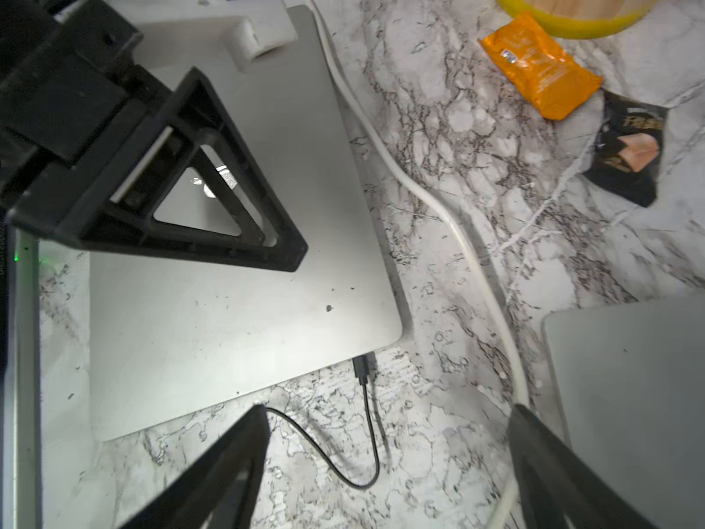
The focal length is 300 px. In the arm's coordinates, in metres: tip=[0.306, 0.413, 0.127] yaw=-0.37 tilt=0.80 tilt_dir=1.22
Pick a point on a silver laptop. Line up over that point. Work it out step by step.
Silver laptop: pixel (234, 330)
Spot straight below the gripper: (395, 394)
Offset right in the image ≈ -0.111 m
Offset up in the image ≈ 0.037 m
Image right, in the arm's axes = (cos(yaw), sin(yaw)) = (cos(-0.37), sin(-0.37)) = (0.932, -0.362)
Image up, in the arm's axes = (-sin(yaw), cos(yaw)) = (0.362, 0.932)
Move = offset right × image right + offset up × image up = -0.111 × (0.932, -0.362) + 0.037 × (0.362, 0.932) = (-0.090, 0.075) m
Goal = tip + move = (0.306, 0.413) + (-0.090, 0.075) = (0.216, 0.488) m
Distance to move = √((-0.090)² + 0.075²) = 0.117 m
Already lined up (within 0.02 m)? 0.117 ≥ 0.02, so no
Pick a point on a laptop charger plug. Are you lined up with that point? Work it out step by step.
Laptop charger plug: pixel (364, 366)
Spot straight below the gripper: (395, 394)
Offset right in the image ≈ -0.020 m
Offset up in the image ≈ 0.017 m
Image right, in the arm's axes = (cos(yaw), sin(yaw)) = (cos(-0.37), sin(-0.37)) = (0.932, -0.362)
Image up, in the arm's axes = (-sin(yaw), cos(yaw)) = (0.362, 0.932)
Move = offset right × image right + offset up × image up = -0.020 × (0.932, -0.362) + 0.017 × (0.362, 0.932) = (-0.012, 0.023) m
Goal = tip + move = (0.306, 0.413) + (-0.012, 0.023) = (0.294, 0.436) m
Distance to move = √((-0.012)² + 0.023²) = 0.026 m
Lined up (within 0.02 m)? 0.026 ≥ 0.02, so no
